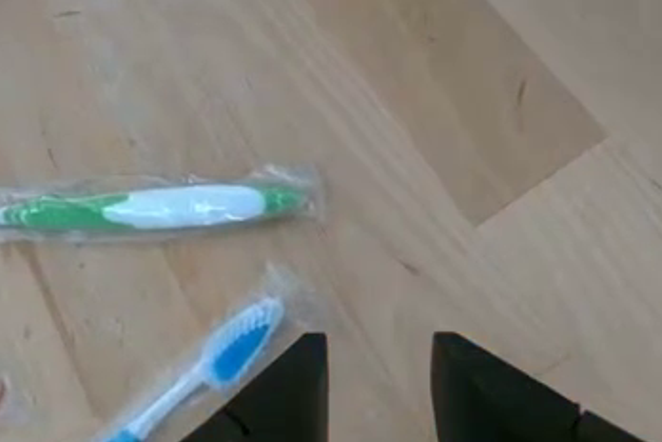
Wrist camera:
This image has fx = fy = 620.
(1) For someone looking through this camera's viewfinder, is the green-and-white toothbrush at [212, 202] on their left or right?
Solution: Left
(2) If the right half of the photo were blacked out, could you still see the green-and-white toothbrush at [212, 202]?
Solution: Yes
